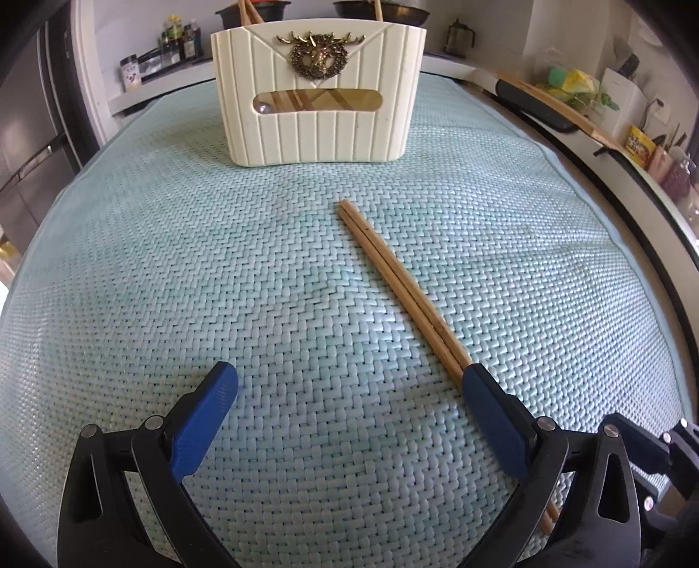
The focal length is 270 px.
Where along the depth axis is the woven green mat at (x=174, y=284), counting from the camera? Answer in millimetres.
137 mm

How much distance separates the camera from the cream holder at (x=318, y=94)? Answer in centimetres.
15.9 cm

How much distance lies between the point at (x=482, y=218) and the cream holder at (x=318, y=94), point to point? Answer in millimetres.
154 mm

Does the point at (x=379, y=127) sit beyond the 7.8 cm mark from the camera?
yes

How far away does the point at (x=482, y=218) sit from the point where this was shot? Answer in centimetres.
18.3 cm

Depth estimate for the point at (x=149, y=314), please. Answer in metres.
0.125 m

